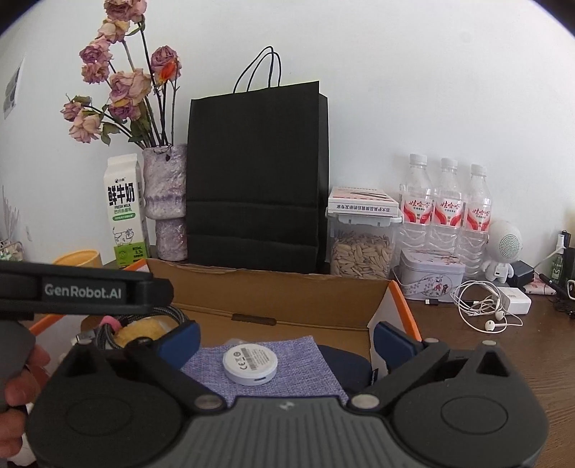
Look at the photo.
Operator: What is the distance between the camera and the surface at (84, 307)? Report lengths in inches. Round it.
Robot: The depth is 3 in.
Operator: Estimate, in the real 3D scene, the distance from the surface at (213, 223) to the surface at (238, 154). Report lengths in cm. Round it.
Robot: I get 13 cm.
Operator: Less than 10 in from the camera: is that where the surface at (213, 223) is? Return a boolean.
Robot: False
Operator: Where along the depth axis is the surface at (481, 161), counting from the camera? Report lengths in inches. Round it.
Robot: Maybe 16 in.
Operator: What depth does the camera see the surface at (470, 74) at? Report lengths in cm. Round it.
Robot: 34 cm or so.
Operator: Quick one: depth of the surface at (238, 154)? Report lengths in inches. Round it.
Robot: Close to 17 in.
